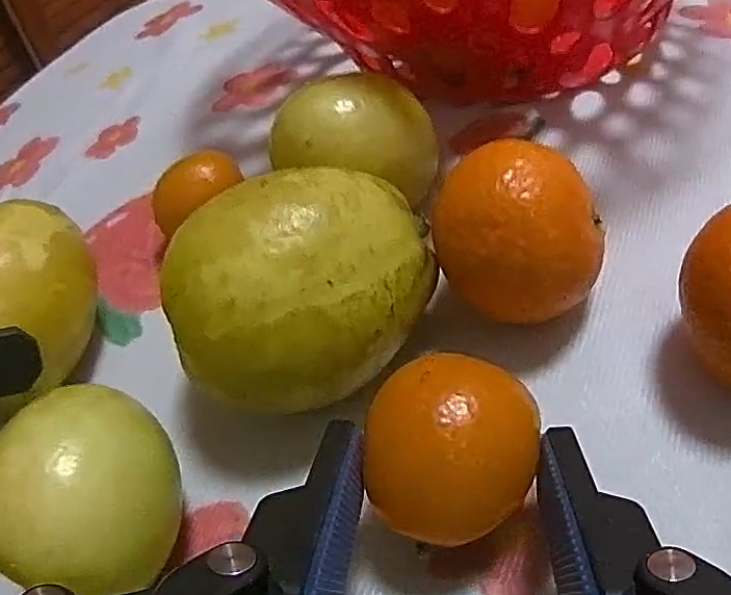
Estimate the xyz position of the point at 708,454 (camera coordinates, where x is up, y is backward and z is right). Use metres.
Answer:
(-0.037, -0.128, 0.077)

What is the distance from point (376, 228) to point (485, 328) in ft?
0.155

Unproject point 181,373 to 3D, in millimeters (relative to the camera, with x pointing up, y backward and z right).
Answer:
(-24, -192, -57)

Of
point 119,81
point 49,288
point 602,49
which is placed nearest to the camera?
point 49,288

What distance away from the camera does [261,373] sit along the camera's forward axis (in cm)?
13.8

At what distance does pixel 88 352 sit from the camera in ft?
0.693

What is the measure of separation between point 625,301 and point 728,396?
0.040 meters

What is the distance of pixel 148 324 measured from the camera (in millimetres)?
212

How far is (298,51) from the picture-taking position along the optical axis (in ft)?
1.065

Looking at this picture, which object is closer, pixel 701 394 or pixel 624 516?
pixel 624 516

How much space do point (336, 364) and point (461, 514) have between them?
4.5 centimetres

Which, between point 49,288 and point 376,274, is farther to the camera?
point 49,288

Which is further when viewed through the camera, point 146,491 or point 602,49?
point 602,49

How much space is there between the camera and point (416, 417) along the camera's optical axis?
0.114 m

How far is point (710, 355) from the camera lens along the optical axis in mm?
126

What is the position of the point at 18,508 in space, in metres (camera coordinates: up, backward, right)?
(-0.044, -0.114, -0.073)

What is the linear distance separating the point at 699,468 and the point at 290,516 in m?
0.093

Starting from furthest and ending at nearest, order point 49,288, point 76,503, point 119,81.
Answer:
point 119,81, point 49,288, point 76,503

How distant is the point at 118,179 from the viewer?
28.6 centimetres

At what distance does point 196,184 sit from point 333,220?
9.0cm

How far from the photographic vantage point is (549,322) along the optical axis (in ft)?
0.545

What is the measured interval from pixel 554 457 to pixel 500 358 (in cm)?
5.7

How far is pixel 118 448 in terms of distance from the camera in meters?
0.127
